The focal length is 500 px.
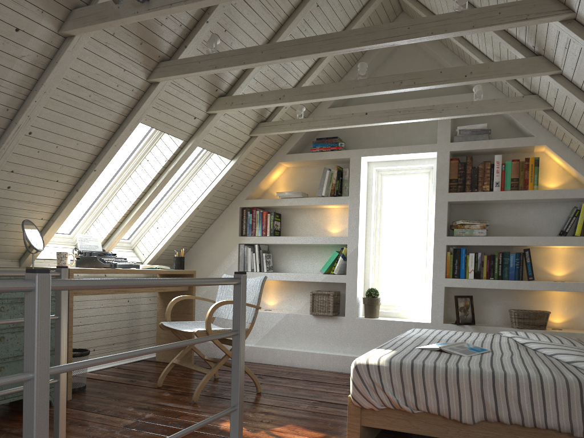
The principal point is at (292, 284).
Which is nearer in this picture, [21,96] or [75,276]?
[21,96]

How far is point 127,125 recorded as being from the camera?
294 cm

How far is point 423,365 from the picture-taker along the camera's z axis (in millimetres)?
2126

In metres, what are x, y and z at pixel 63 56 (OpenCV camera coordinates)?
(-1.06, -1.06, 2.33)

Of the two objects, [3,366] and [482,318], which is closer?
[3,366]

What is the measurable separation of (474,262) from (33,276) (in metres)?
3.43

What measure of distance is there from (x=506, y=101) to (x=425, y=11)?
34.0 inches

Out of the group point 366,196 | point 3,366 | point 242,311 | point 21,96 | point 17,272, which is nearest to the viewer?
point 242,311

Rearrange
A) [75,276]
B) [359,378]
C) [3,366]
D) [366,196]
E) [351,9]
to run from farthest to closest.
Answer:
[366,196] → [75,276] → [351,9] → [3,366] → [359,378]

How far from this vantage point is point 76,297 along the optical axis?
376 cm

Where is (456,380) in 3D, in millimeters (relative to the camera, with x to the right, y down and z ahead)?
(670, 393, 2041)

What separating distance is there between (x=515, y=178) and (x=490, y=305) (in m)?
0.97

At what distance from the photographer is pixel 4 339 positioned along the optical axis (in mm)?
2616

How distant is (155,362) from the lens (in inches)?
171

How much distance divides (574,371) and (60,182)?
9.46 ft

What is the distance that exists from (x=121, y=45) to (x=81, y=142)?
617 millimetres

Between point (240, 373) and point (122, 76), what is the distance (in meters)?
1.90

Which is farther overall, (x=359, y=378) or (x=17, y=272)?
(x=359, y=378)

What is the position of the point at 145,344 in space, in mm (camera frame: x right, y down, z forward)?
(-1316, 543, 4495)

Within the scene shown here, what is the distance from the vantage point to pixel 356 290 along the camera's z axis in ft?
13.6

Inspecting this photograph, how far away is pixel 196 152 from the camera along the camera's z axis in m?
4.10

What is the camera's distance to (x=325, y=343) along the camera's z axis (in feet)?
14.0

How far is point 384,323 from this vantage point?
160 inches
